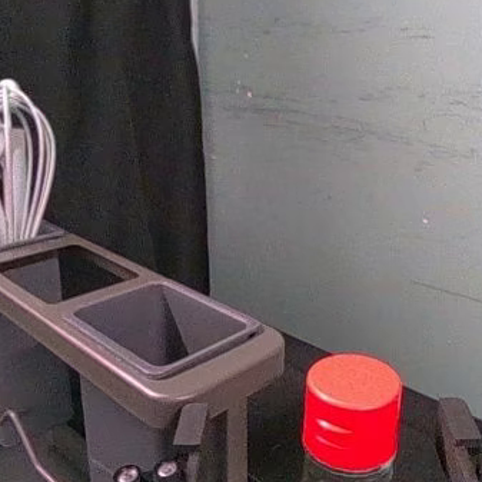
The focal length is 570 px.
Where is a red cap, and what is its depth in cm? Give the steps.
Pixel: (353, 389)
Edge pixels: (347, 471), (356, 354)
Span in the image = sqrt((356 - 347)**2 + (471 - 354)**2) = 117 px
Real span ~ 3.5 cm
Depth = focal length * real span / span in the image = 570 * 3.5 / 117 = 17.1 cm
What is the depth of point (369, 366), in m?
0.178
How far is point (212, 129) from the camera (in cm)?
98.5
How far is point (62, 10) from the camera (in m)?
0.847
